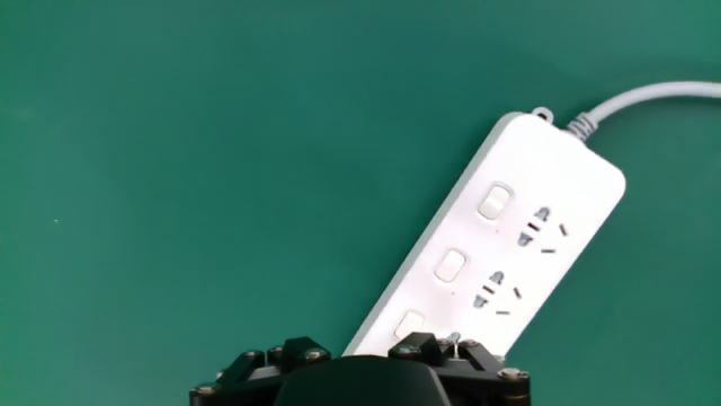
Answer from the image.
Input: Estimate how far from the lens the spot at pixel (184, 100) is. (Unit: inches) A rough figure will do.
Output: 11
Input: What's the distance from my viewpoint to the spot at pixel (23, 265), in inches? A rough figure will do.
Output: 12
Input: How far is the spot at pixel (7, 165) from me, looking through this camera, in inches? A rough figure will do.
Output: 12
